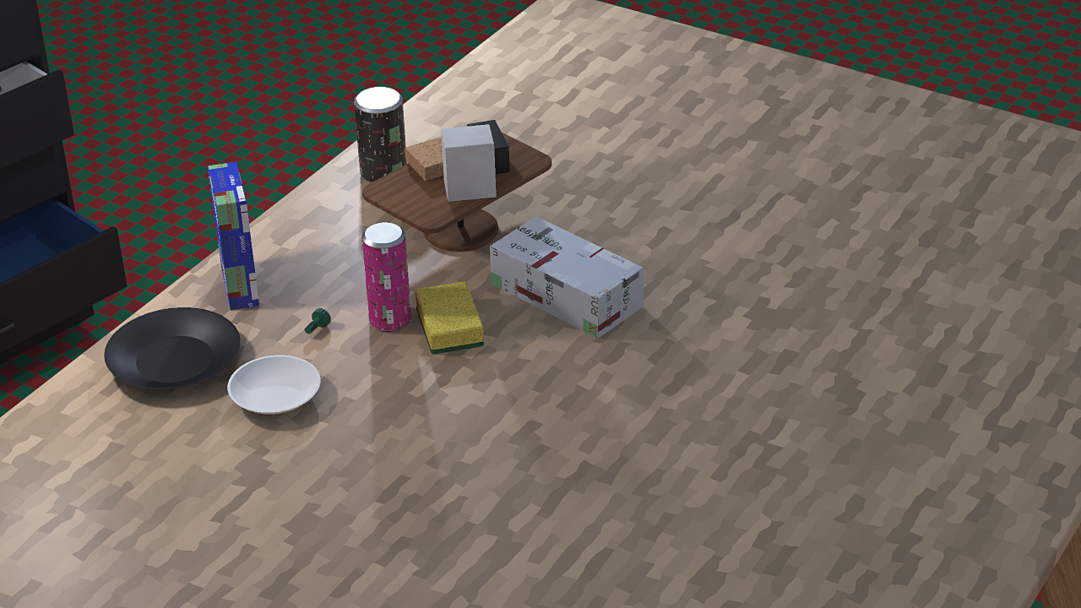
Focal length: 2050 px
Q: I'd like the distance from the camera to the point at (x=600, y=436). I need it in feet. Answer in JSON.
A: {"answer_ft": 7.8}
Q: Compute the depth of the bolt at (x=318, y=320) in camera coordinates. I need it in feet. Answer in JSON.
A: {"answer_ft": 8.4}
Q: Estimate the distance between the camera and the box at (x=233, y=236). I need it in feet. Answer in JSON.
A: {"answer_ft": 8.3}
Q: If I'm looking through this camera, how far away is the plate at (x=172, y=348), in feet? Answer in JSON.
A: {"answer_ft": 8.3}
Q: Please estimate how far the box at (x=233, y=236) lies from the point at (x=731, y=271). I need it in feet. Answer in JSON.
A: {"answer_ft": 2.1}
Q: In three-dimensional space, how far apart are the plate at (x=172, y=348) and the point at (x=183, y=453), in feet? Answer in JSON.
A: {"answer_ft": 0.7}
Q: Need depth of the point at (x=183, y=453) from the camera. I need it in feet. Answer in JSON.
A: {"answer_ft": 7.8}
